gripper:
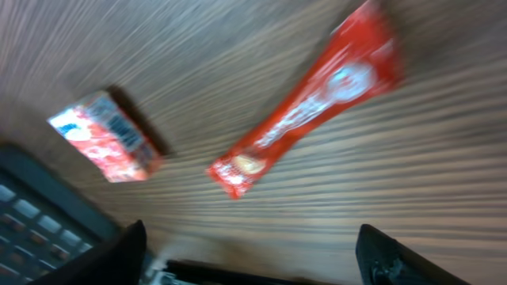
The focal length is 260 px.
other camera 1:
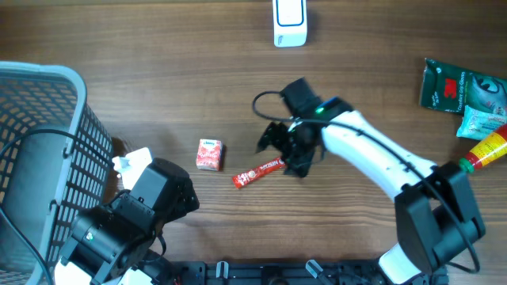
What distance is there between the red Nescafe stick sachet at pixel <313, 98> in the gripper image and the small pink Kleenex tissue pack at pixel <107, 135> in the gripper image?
Around 14.6 cm.
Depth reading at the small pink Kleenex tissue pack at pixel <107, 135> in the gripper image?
Around 18.1 cm.
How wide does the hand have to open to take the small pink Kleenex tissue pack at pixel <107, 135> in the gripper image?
Around 7.3 cm.
